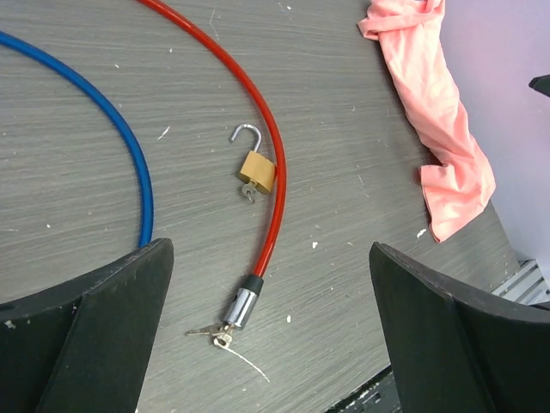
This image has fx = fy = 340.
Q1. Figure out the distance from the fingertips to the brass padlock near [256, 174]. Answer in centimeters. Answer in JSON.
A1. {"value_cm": 28.7}

